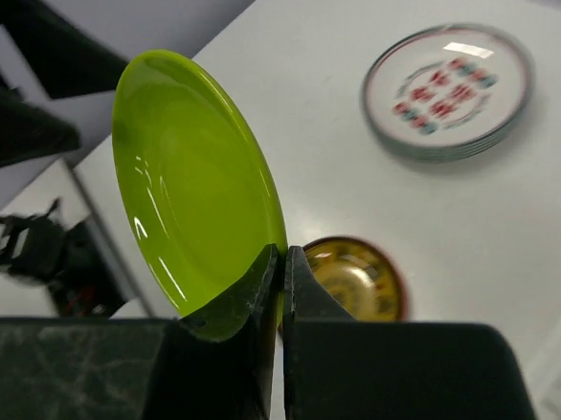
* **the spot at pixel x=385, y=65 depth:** 51 centimetres
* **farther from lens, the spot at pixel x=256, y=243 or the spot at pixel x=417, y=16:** The spot at pixel x=417, y=16
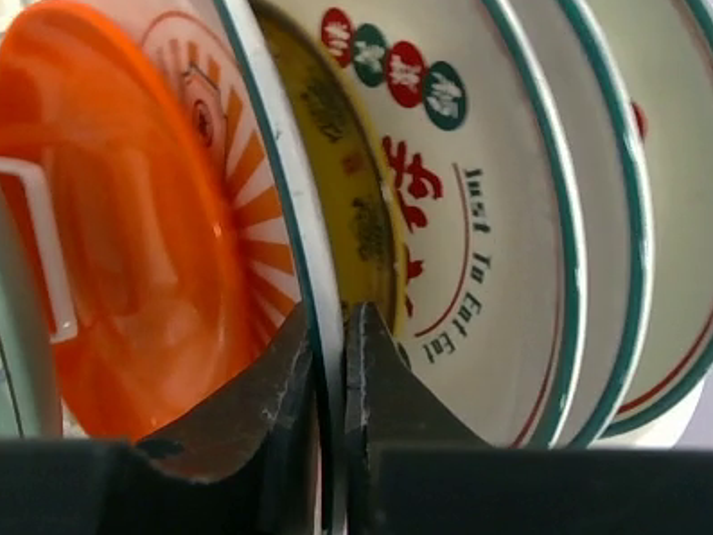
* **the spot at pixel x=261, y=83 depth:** 12 centimetres
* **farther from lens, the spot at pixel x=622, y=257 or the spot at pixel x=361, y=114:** The spot at pixel x=361, y=114
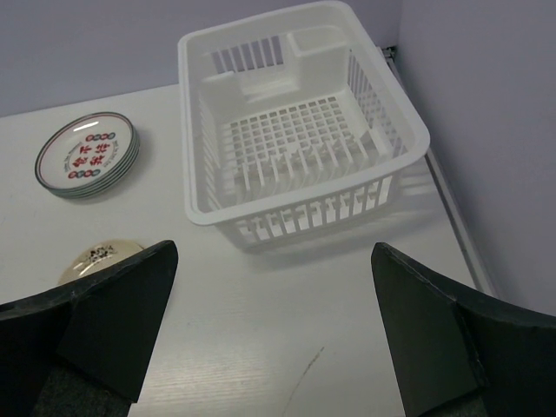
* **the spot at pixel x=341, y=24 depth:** 60 centimetres
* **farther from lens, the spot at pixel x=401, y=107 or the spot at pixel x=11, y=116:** The spot at pixel x=11, y=116
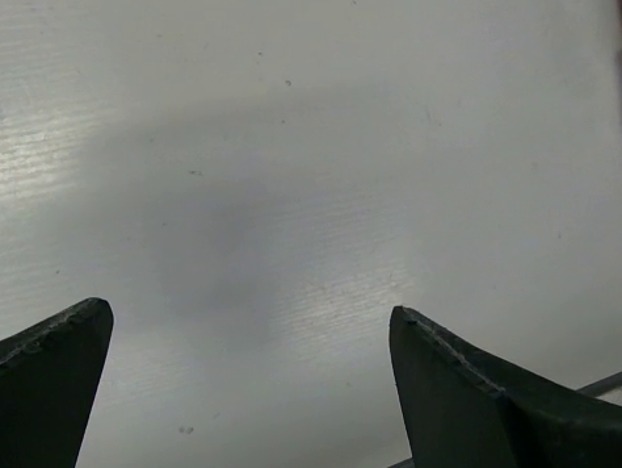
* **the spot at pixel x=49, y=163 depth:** 26 centimetres
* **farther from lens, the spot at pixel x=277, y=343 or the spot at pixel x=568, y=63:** The spot at pixel x=568, y=63
